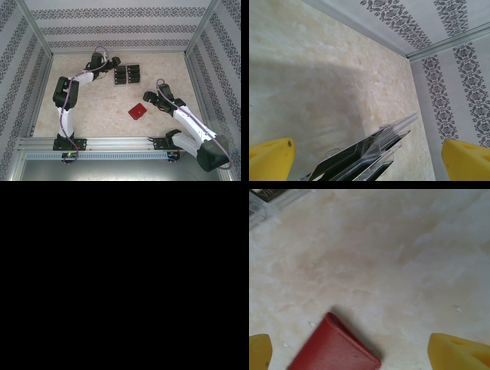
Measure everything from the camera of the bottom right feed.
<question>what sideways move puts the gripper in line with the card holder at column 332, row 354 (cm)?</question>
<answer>It's 1.7 cm to the left.</answer>
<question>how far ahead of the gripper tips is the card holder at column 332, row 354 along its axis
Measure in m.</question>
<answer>Approximately 0.064 m.</answer>
